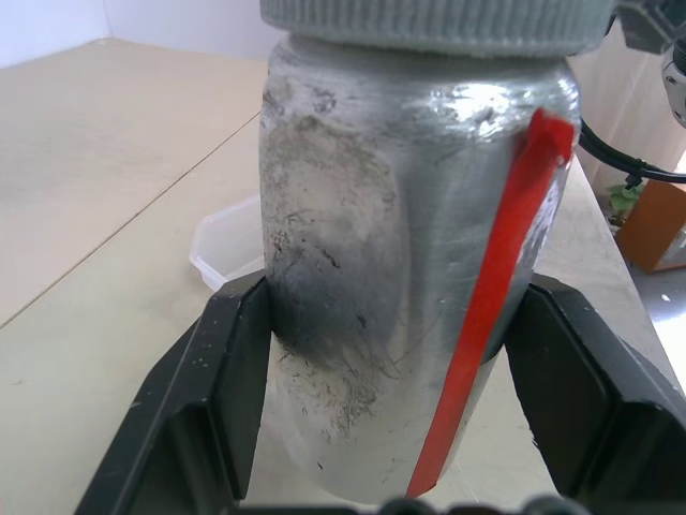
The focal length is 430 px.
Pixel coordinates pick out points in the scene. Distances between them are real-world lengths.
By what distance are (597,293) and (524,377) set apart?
0.696 feet

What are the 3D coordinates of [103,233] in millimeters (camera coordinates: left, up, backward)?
(160, 17, -280)

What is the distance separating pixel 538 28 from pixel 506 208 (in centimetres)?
2.4

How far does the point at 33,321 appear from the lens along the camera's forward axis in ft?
0.726

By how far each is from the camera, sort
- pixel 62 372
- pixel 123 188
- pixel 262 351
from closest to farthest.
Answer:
1. pixel 262 351
2. pixel 62 372
3. pixel 123 188

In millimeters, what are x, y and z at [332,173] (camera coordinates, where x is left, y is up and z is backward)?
(1, 13, -64)

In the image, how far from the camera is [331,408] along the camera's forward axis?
8.9cm

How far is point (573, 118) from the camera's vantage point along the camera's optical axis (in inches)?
2.41

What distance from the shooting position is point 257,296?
3.31 inches

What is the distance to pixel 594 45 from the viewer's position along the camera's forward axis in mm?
60

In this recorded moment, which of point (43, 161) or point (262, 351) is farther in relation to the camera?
point (43, 161)

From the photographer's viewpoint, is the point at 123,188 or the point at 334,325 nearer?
the point at 334,325

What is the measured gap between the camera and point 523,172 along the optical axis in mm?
60

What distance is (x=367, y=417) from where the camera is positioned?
0.281 feet

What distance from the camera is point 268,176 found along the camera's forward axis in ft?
0.247

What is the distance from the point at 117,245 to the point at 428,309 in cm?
26.3

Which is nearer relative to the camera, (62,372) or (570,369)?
(570,369)

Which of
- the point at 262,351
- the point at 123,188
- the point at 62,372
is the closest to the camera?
the point at 262,351

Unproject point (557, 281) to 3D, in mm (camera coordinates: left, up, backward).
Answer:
(-41, -4, -81)

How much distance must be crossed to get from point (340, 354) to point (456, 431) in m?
0.036

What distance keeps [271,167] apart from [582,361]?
5.9 centimetres

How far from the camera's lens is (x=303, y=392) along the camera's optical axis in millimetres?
94

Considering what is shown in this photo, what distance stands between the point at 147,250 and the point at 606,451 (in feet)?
0.883
